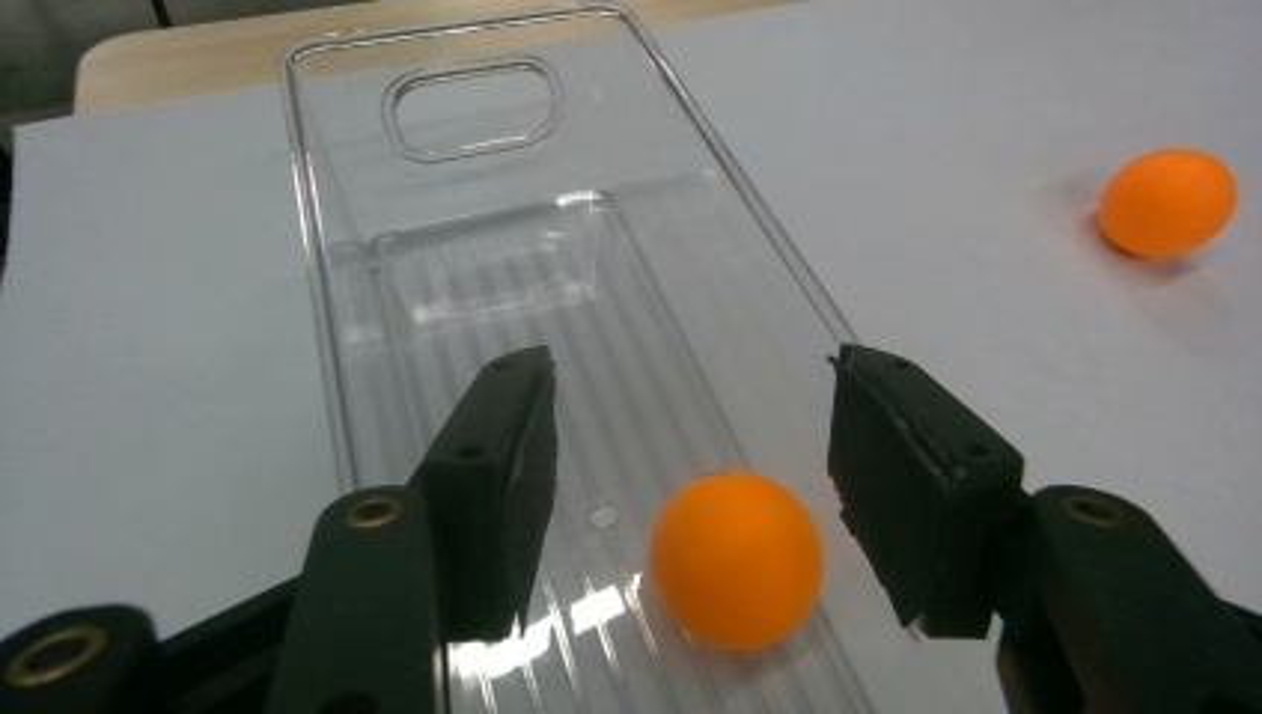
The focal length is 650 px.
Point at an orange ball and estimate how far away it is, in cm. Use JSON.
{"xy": [733, 548], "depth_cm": 14.2}
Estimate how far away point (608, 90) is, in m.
0.288
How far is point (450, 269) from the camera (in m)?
0.227
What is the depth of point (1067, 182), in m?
0.276
